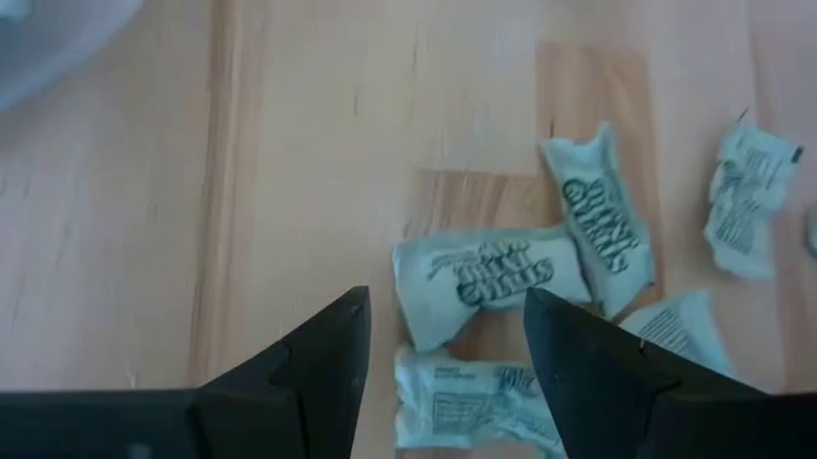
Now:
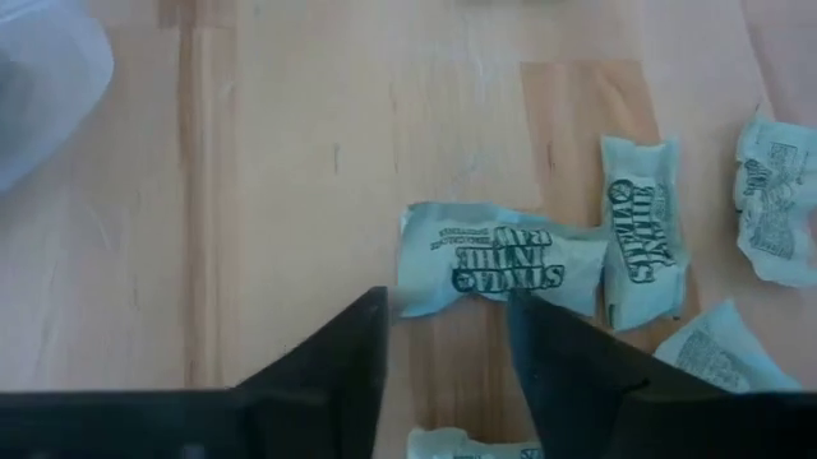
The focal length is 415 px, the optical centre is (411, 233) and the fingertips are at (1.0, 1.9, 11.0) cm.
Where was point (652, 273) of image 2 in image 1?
[624, 259]
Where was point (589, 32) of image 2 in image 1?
[605, 21]
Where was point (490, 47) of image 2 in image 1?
[512, 22]
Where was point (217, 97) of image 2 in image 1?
[248, 29]
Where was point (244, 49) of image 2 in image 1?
out of view
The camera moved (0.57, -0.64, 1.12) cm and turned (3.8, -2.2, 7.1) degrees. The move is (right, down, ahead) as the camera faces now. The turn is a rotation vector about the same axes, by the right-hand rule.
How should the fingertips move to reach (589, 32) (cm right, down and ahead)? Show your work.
Same point in image 1: (605, 21)
Lens distortion: small
Corrected for the turn = (605, 21) rotated by (-3.8, 2.2, -7.1) degrees = (592, 29)
Disparity in x = 592 - 589 = 3 px, too small to triangulate
Depth: about 13.7 cm
Right of the camera = (x - centre x) * depth / focal length = (589 - 411) * 13.7 / 415 = 5.9 cm
Down from the camera = (y - centre y) * depth / focal length = (32 - 233) * 13.7 / 415 = -6.6 cm
From the fingertips = (right, down, depth) - fingertips = (5.9, -6.6, 13.7) - (1.0, 1.9, 11.0) = (4.9, -8.5, 2.7) cm
Between the fingers? no
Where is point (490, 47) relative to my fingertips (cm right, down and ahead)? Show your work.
Same point in image 1: (512, 22)
Lens distortion: small
Corrected for the turn = (512, 22) rotated by (-3.8, 2.2, -7.1) degrees = (501, 42)
Disparity in x = 501 - 490 = 11 px
Pixels from centre = 501 - 411 = 90 px
Depth = (focal length * move right - pixels from centre * move ahead) / disparity = (415 * 0.57 - 90 * 1.12) / 11 = (236.55 - 100.8) / 11 = 135.75 / 11 = 12.3 cm
Right of the camera = (x - centre x) * depth / focal length = (490 - 411) * 12.3 / 415 = 2.3 cm
Down from the camera = (y - centre y) * depth / focal length = (47 - 233) * 12.3 / 415 = -5.5 cm
From the fingertips = (right, down, depth) - fingertips = (2.3, -5.5, 12.3) - (1.0, 1.9, 11.0) = (1.3, -7.4, 1.3) cm
Between the fingers? no
